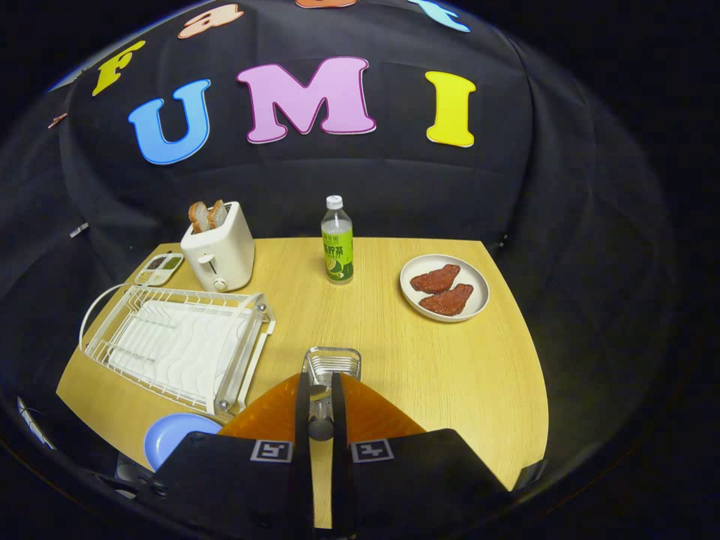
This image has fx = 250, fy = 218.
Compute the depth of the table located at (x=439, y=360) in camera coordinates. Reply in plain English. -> Roughly 38.1 centimeters.
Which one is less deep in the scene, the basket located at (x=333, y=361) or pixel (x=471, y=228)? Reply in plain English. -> It looks like the basket located at (x=333, y=361) is nearer.
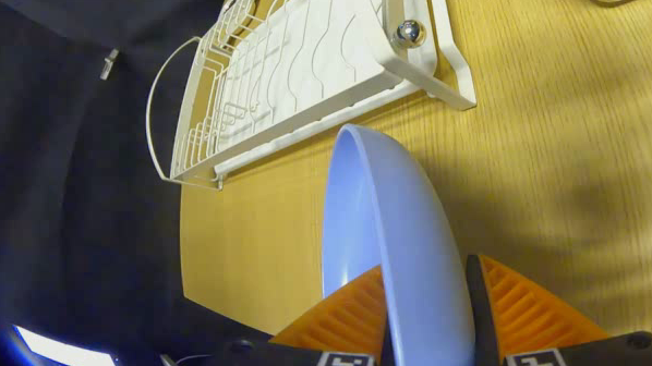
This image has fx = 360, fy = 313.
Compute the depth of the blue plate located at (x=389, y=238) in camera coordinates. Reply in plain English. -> Roughly 10.0 centimeters.
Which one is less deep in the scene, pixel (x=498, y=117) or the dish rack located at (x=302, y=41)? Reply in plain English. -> It looks like pixel (x=498, y=117) is nearer.
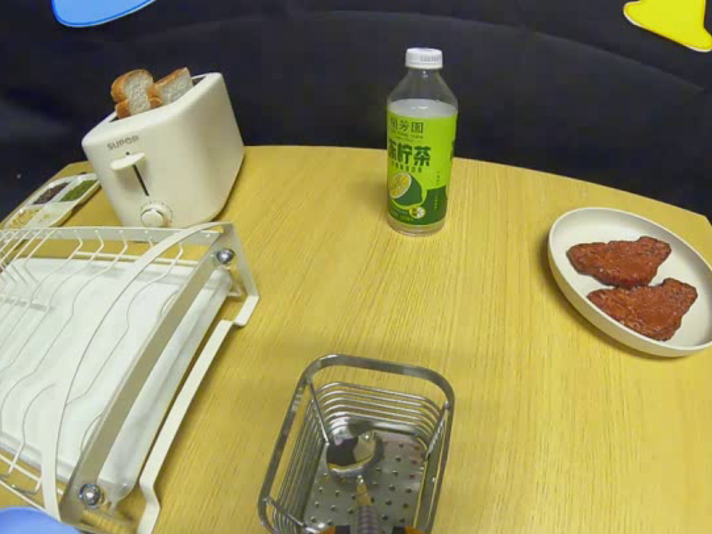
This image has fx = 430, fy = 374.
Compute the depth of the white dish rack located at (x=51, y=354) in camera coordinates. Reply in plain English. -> Roughly 32.6 centimeters.
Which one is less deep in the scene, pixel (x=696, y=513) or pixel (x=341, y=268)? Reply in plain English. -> It looks like pixel (x=696, y=513) is nearer.
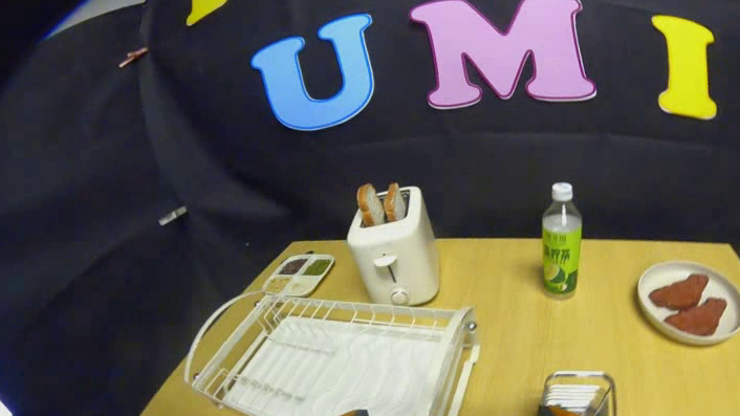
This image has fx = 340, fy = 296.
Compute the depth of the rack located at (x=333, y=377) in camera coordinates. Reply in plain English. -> Roughly 44.3 centimeters.
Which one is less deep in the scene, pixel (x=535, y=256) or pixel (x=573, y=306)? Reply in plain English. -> It looks like pixel (x=573, y=306) is nearer.
